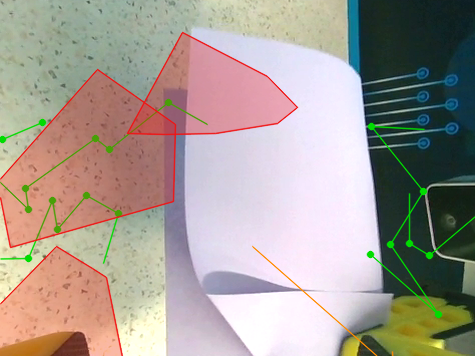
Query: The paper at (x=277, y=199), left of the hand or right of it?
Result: Right
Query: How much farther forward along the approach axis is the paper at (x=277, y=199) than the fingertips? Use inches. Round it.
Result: Approx. 3 inches
